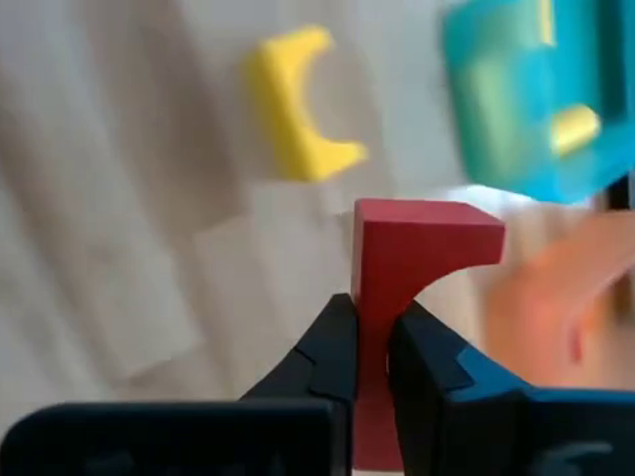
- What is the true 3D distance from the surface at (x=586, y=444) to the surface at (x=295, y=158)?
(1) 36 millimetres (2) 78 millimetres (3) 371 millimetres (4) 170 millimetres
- 4
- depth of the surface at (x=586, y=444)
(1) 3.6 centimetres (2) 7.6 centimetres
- 1
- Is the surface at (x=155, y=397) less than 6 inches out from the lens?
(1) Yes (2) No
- 2
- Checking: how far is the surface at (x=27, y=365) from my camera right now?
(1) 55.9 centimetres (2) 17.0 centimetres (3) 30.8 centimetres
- 2
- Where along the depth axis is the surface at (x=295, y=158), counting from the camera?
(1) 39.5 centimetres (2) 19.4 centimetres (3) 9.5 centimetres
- 2
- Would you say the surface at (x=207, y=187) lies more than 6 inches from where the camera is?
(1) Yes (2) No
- 1
